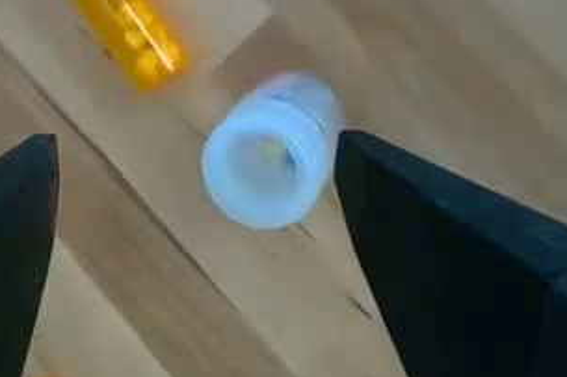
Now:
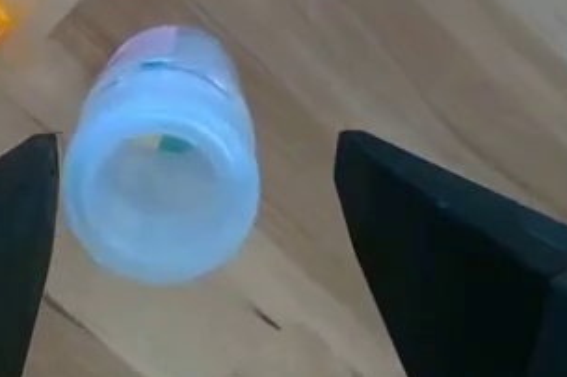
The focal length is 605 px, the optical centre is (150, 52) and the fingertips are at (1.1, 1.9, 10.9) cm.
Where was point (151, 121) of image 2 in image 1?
[256, 129]
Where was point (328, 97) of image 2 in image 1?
[412, 134]
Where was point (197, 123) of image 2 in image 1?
[288, 129]
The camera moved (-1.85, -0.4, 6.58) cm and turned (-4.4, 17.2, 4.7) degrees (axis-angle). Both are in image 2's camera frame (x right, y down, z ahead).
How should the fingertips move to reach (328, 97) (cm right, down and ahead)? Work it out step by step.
Match in image 1: (412, 134)
Lens distortion: small
With the camera's turn undone = (412, 134) rotated by (4.4, -17.2, -4.7) degrees = (218, 69)
Disparity in x = 218 - 328 = -110 px
Pixels from centre = 218 - 150 = 68 px
Depth = (focal length * move right - pixels from centre * move ahead) / disparity = (605 * (-1.85) - 68 * 6.58) / (-110) = (-1119.25 - 447.44) / (-110) = -1566.69 / (-110) = 14.2 cm
Right of the camera = (x - centre x) * depth / focal length = (328 - 150) * 14.2 / 605 = 4.2 cm
Down from the camera = (y - centre y) * depth / focal length = (97 - 52) * 14.2 / 605 = 1.1 cm
From the fingertips = (right, down, depth) - fingertips = (4.2, 1.1, 14.2) - (1.1, 1.9, 10.9) = (3.1, -0.8, 3.3) cm
Would closing now pinch that exact spot? no
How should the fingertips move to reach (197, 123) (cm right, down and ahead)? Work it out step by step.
Match in image 1: (288, 129)
Lens distortion: small
With the camera's turn undone = (288, 129) rotated by (4.4, -17.2, -4.7) degrees = (108, 77)
Disparity in x = 108 - 197 = -89 px
Pixels from centre = 108 - 150 = -42 px
Depth = (focal length * move right - pixels from centre * move ahead) / disparity = (605 * (-1.85) - (-42) * 6.58) / (-89) = (-1119.25 - (-276.36)) / (-89) = -842.89 / (-89) = 9.5 cm
Right of the camera = (x - centre x) * depth / focal length = (197 - 150) * 9.5 / 605 = 0.7 cm
Down from the camera = (y - centre y) * depth / focal length = (123 - 52) * 9.5 / 605 = 1.1 cm
From the fingertips = (right, down, depth) - fingertips = (0.7, 1.1, 9.5) - (1.1, 1.9, 10.9) = (-0.4, -0.8, -1.4) cm
Would closing now pinch that exact spot? maybe
